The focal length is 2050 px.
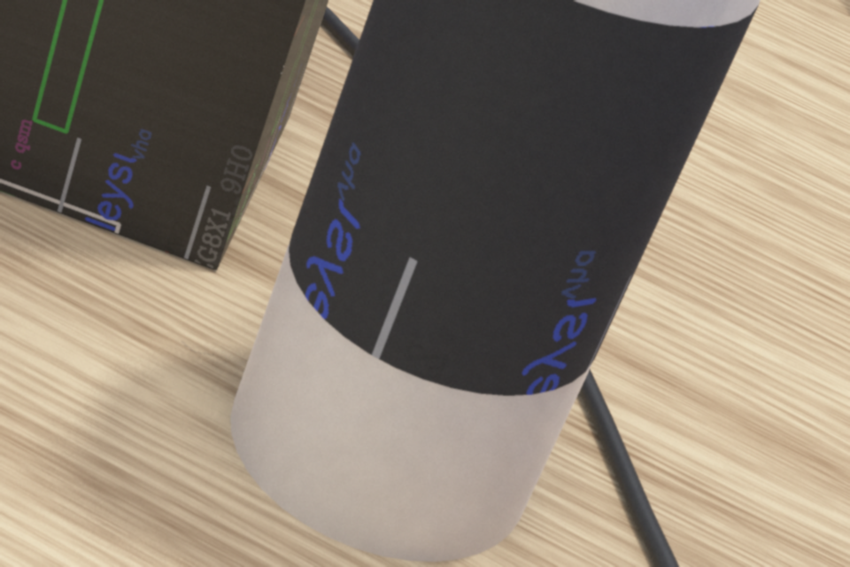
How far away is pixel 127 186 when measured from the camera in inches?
16.64

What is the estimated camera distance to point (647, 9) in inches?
12.35

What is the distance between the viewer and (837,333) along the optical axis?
0.494 m

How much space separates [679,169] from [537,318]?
35 mm

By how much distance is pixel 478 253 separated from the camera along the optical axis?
33.8cm

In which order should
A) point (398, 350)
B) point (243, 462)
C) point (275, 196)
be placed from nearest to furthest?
point (398, 350) < point (243, 462) < point (275, 196)

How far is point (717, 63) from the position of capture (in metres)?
0.330

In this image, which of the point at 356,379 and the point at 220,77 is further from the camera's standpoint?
the point at 220,77

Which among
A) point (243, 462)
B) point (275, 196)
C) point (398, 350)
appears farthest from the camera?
point (275, 196)

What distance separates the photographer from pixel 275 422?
14.64 inches

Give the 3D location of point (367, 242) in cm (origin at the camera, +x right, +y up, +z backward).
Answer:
(-1.0, 0.7, -34.6)

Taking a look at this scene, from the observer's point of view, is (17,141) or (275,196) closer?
(17,141)

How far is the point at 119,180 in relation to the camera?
422 mm

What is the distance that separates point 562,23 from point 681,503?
13.6 cm

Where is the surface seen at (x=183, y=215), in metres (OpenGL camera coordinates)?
(-0.050, 0.014, -0.424)

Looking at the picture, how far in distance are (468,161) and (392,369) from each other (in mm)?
43

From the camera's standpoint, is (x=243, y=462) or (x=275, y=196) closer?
(x=243, y=462)

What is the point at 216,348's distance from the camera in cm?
40.9

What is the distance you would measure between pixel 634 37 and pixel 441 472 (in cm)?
9.1

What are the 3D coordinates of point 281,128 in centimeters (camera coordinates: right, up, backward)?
(-3.3, 3.6, -47.2)

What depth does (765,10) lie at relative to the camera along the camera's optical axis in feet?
2.121

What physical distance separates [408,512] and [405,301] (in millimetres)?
44

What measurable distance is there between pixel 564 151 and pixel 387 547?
0.288 feet
